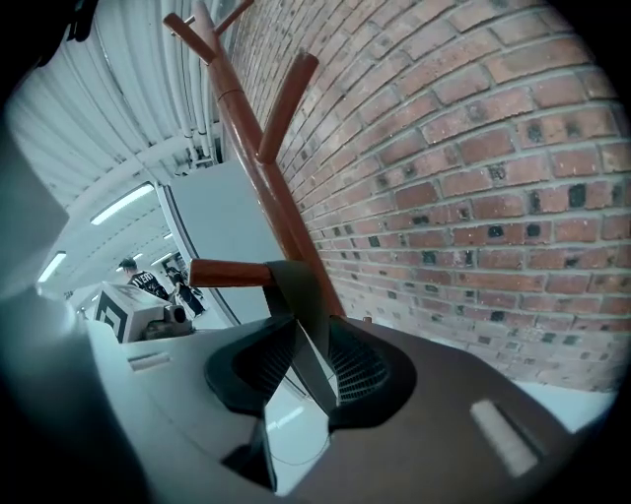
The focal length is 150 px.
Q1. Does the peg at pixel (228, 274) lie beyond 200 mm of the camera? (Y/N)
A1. N

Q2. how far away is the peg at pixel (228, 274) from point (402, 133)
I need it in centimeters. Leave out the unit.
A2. 40.4

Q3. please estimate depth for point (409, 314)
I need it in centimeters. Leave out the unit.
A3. 49.6

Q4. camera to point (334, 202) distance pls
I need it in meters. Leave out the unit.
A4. 0.551

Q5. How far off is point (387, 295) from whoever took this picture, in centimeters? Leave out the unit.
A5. 55.5

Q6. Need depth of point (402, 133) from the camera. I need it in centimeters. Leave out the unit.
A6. 25.2

